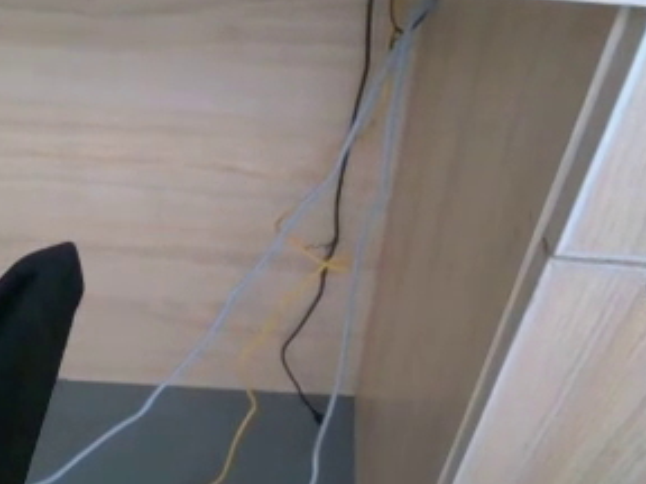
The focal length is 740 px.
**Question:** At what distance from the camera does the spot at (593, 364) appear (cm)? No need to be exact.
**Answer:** 42

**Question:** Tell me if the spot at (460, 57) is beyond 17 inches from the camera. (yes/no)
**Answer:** yes

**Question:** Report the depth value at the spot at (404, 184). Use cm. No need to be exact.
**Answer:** 80

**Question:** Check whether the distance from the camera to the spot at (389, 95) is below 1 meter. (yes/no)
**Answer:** yes

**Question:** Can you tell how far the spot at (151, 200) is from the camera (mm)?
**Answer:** 951

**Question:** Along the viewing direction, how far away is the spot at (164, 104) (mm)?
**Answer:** 857

